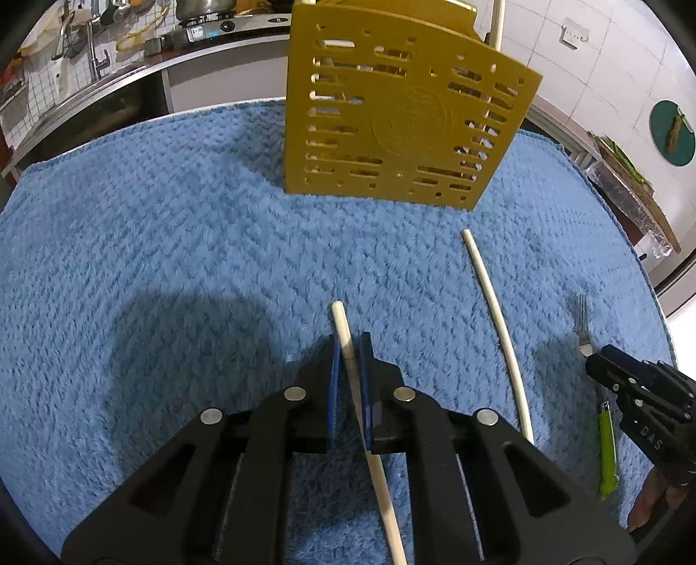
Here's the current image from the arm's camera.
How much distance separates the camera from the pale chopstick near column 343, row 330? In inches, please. 5.2in
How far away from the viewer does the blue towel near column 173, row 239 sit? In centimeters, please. 14.6cm
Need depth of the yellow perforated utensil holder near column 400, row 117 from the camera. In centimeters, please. 13.5cm
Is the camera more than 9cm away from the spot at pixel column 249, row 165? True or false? true
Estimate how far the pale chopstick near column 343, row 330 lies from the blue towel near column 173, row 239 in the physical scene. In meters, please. 0.121m
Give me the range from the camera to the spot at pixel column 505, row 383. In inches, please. 5.1in
